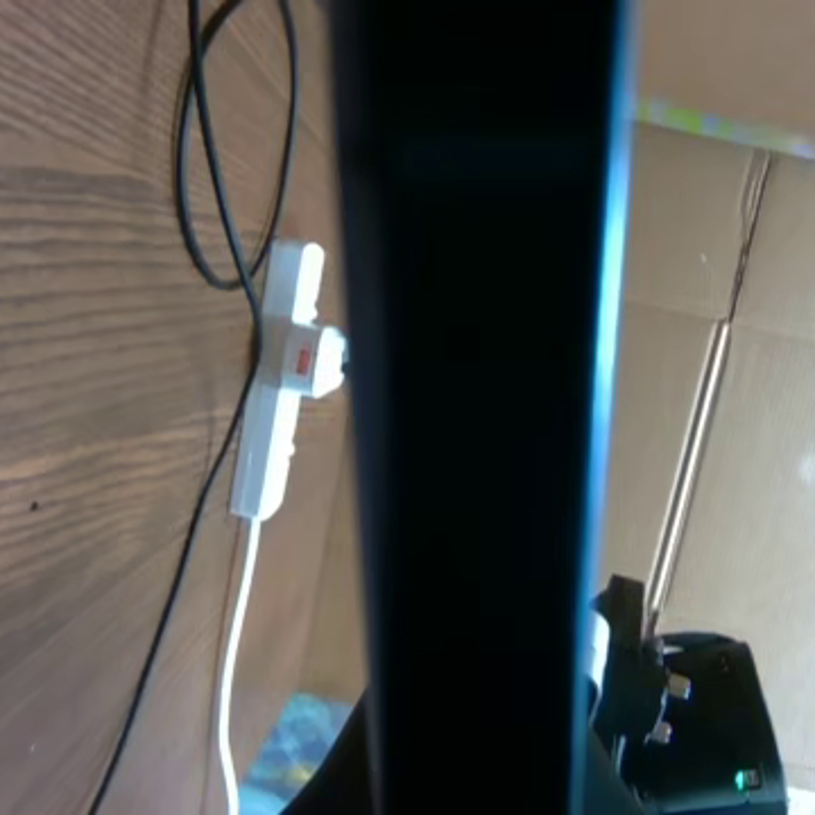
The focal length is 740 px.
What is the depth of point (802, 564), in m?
0.95
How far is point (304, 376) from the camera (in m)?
0.51
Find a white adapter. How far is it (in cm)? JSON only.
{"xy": [302, 363], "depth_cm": 50.6}
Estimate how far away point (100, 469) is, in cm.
34.4
